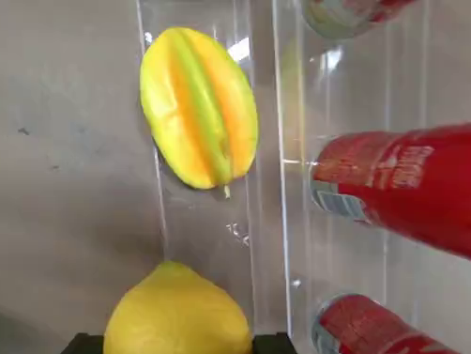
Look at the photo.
The larger yellow-orange ribbed fruit — how wide is it in reality? In m, please. Roughly is fine.

0.07 m.

Longest side of the larger yellow-orange ribbed fruit — how long? In m, please. Roughly is fine.

0.10 m.

